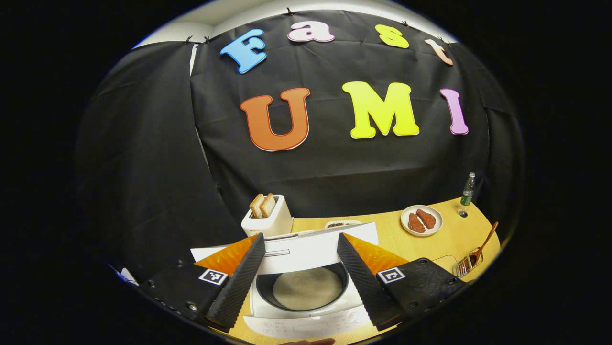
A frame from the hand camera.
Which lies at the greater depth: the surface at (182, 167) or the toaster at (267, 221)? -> The surface at (182, 167) is further away.
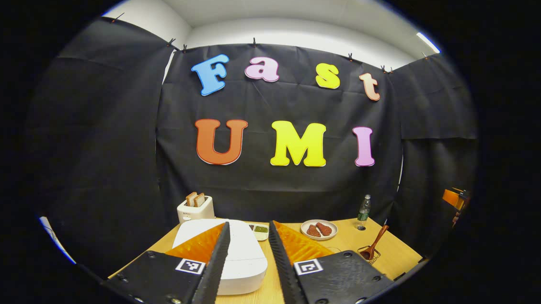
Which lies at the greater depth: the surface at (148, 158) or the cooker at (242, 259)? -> The surface at (148, 158) is further away.
